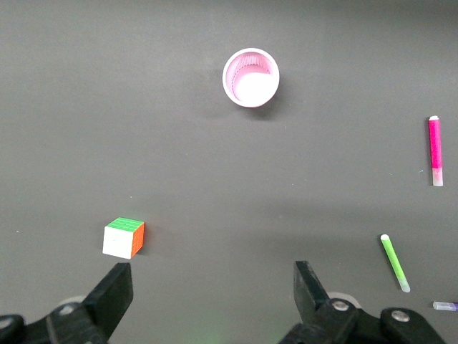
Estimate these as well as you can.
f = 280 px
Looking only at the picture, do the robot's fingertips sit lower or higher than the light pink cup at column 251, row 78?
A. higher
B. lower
B
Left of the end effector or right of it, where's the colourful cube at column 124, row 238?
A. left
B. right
A
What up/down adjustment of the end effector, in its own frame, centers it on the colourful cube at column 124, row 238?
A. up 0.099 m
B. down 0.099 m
B
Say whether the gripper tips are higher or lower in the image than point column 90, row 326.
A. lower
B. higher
B
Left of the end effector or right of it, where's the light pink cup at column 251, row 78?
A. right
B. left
A
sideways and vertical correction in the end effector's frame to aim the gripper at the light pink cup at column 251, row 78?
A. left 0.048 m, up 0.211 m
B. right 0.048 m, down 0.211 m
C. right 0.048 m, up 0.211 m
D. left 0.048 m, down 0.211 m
C
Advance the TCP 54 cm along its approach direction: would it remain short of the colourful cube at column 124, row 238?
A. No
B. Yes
A
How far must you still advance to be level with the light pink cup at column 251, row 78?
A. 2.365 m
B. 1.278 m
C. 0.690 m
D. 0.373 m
D
